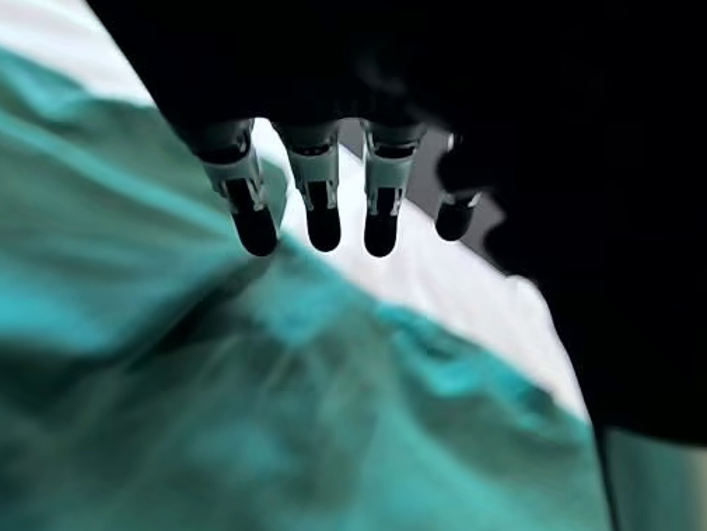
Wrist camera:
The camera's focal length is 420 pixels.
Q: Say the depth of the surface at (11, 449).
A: 11.4 cm
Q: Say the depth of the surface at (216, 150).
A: 10.5 cm
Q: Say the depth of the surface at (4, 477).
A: 10.9 cm
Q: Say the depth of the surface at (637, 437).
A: 5.4 cm
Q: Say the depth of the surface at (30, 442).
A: 11.7 cm
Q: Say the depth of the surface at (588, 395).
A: 6.7 cm
